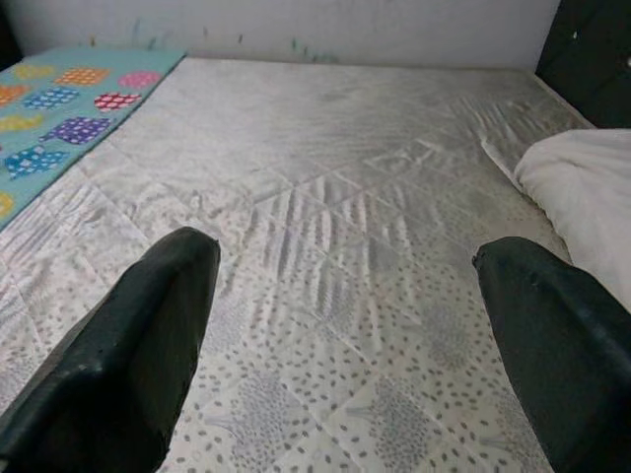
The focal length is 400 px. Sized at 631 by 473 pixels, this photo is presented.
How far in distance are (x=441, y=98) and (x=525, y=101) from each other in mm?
254

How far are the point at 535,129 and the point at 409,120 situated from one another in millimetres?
333

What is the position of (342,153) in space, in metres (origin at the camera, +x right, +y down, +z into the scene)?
(0.061, -0.186, 0.923)

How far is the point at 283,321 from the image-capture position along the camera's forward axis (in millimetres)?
554

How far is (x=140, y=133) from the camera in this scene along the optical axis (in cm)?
97.4

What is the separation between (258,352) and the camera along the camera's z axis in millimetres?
517

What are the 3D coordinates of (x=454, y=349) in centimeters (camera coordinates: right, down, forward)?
(18.2, 15.2, 53.0)

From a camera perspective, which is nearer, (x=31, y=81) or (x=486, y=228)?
(x=486, y=228)

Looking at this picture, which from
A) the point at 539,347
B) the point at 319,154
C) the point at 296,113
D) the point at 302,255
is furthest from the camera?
the point at 296,113

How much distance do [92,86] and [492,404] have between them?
1279 millimetres

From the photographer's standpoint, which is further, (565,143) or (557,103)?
(557,103)

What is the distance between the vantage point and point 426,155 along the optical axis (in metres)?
0.93

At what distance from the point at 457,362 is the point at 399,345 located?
75 mm

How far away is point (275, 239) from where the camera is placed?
0.68 m

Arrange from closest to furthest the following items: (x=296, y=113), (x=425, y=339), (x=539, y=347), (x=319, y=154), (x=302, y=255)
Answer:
(x=539, y=347)
(x=425, y=339)
(x=302, y=255)
(x=319, y=154)
(x=296, y=113)

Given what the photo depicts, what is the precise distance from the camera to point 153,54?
1.39 m

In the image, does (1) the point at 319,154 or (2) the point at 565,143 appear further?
(1) the point at 319,154

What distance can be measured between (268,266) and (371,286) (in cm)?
16.3

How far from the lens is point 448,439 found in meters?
0.44

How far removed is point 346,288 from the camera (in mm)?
606

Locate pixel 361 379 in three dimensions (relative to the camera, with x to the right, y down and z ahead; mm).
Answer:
(55, 179, 492)

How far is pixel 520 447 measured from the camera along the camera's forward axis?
438 mm

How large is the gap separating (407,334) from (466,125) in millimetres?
727
